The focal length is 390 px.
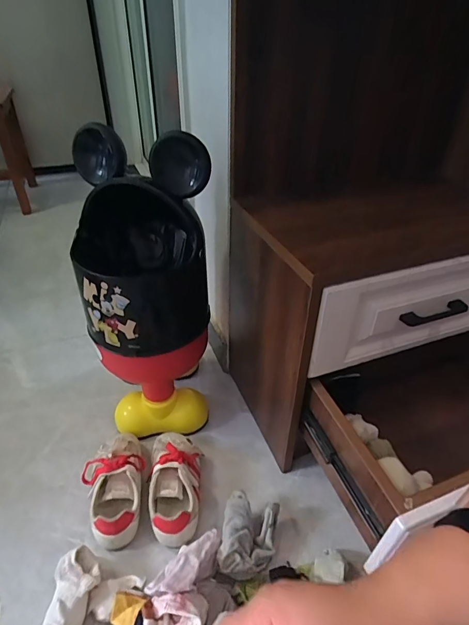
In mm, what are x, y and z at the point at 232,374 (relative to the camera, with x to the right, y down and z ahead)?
(-4, 152, 956)

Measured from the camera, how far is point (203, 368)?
105.1 centimetres

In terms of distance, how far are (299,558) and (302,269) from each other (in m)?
0.478

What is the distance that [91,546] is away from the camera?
0.653m

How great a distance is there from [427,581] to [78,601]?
51.0 cm

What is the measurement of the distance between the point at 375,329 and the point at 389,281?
9.4 cm

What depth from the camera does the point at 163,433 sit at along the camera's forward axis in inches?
30.84

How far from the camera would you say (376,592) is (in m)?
0.229

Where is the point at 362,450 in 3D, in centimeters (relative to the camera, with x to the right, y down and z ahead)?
(18.1, 19.4, 55.2)

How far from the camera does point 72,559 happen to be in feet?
1.888

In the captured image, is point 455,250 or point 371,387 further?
point 371,387

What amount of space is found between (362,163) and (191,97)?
1.271ft

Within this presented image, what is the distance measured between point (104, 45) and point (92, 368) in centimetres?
210.5

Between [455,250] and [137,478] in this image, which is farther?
[137,478]

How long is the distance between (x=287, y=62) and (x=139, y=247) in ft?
1.434

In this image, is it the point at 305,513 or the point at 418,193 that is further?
the point at 418,193

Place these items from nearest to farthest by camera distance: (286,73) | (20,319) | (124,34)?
(286,73) < (20,319) < (124,34)

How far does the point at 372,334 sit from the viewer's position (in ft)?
2.017

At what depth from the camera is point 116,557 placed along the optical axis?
0.630 metres

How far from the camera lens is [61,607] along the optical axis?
53.5 centimetres

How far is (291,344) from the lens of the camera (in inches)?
24.10

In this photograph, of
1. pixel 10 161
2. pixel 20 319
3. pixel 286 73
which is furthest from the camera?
pixel 10 161

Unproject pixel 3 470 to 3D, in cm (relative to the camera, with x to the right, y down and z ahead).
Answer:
(-44.4, 30.3, 75.5)
